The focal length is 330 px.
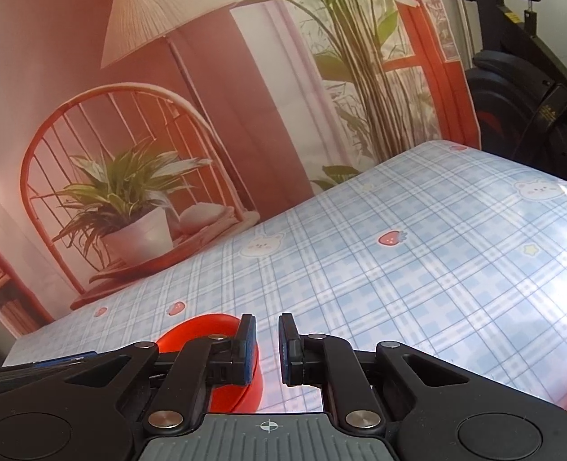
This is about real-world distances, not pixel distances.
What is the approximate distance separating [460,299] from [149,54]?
1.743 feet

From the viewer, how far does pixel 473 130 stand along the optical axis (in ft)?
1.973

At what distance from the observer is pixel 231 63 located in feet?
1.608

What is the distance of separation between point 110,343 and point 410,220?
0.407 meters

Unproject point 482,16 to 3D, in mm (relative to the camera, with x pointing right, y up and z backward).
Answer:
(425, 451, -508)

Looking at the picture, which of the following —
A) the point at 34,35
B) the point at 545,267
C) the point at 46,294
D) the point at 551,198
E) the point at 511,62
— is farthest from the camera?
the point at 46,294

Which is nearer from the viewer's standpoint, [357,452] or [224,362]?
[357,452]

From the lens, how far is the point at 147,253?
1.981 feet

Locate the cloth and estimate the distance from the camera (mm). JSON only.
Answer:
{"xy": [438, 252], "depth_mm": 294}

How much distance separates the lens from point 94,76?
44.5cm

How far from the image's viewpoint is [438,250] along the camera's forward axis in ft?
0.972

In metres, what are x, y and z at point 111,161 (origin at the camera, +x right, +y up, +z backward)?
(-0.295, 0.122, -0.518)

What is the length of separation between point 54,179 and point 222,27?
39.7 cm

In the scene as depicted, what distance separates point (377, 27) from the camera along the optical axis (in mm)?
493

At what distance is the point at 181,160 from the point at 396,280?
1.353 feet

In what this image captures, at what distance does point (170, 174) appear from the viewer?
555mm

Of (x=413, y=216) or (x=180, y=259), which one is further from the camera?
(x=180, y=259)

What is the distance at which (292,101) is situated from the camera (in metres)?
0.541
